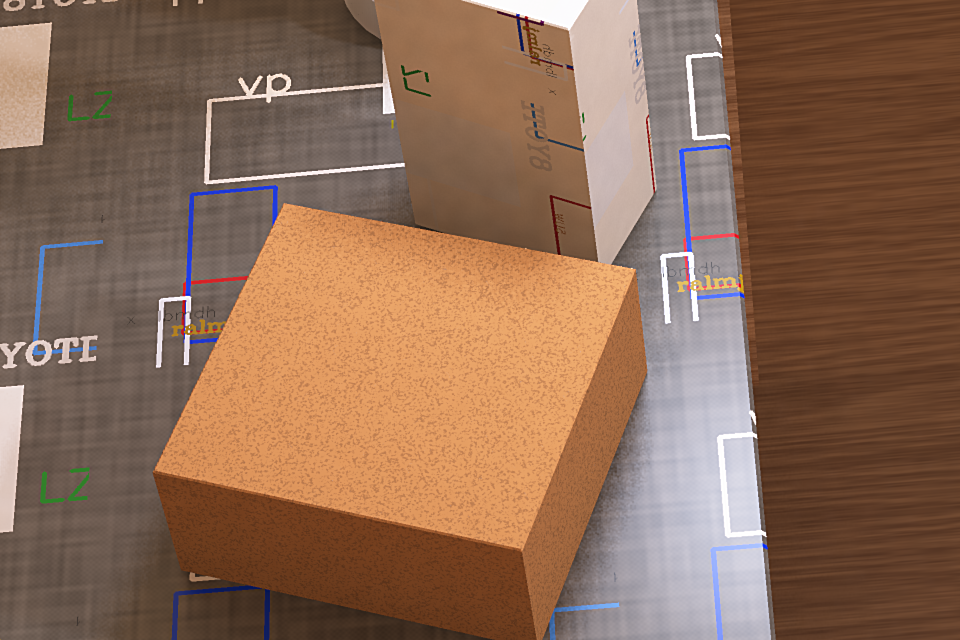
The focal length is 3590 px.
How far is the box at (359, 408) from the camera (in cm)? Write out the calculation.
Real size ≈ 18.7 cm
Edges: (201, 373), (610, 464)
Apparent size = √((610 - 201)² + (464 - 373)²) = 419 px
Depth = focal length × real size / apparent size = 3590 × 18.7 / 419 = 160.2 cm
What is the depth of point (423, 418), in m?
1.55
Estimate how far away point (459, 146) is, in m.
1.66
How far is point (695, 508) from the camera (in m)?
1.59
